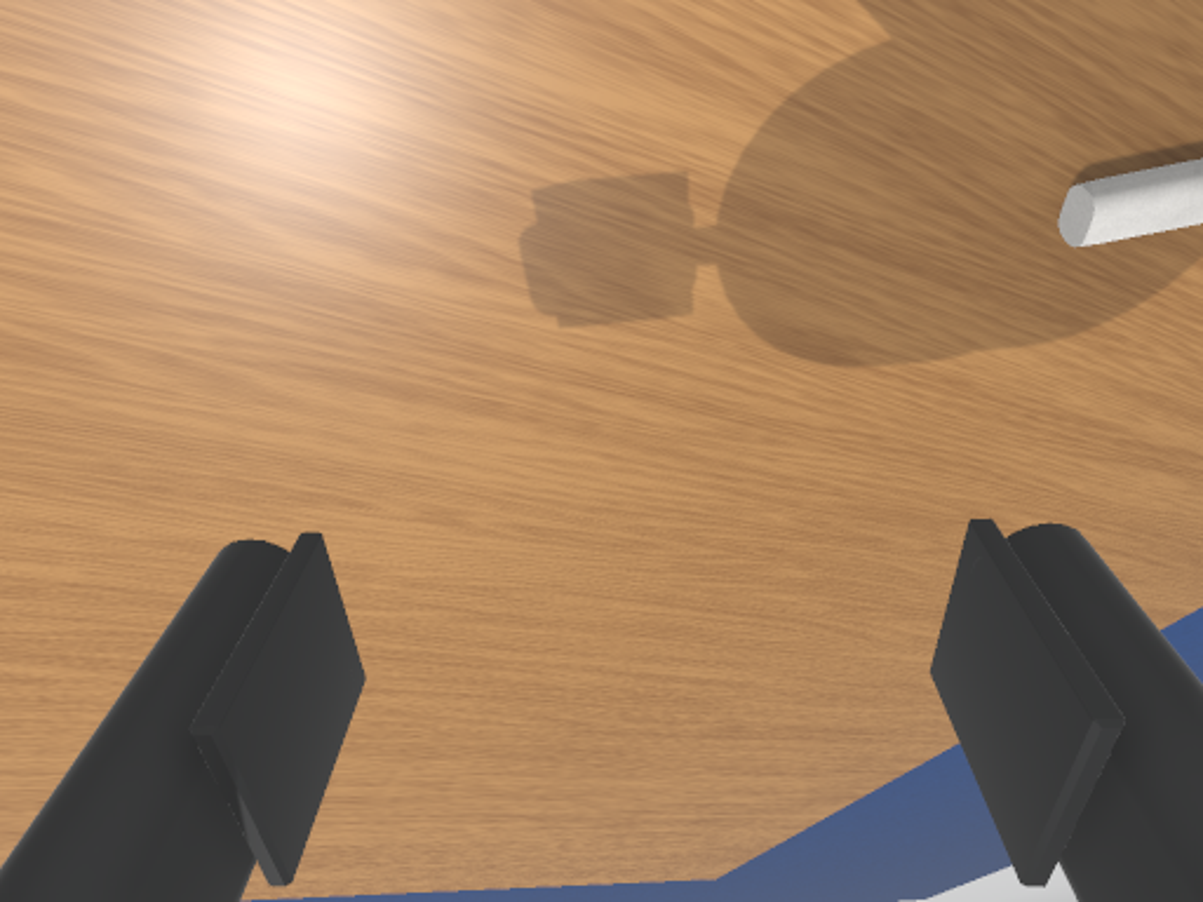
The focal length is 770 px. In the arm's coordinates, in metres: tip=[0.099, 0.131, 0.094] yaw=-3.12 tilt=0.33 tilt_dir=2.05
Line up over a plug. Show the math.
Plug: at (1133, 205)
Spot straight below the gripper: (553, 154)
Error right in the picture ≈ 0.130 m
Error up in the picture ≈ -0.023 m
Picture right, in the arm's axes = (cos(yaw), sin(yaw)) = (cos(-3.12), sin(-3.12)) = (-1.000, -0.022)
Picture up, in the arm's axes = (-sin(yaw), cos(yaw)) = (0.022, -1.000)
Move = error right × picture right + error up × picture up = 0.130 × (-1.000, -0.022) + (-0.023) × (0.022, -1.000) = (-0.131, 0.020) m
New position = tip + move = (0.099, 0.131) + (-0.131, 0.020) = (-0.032, 0.151) m
Distance to move = √((-0.131)² + 0.020²) = 0.133 m
Lined up to begin with (within 0.02 m)? 0.133 ≥ 0.02, so no
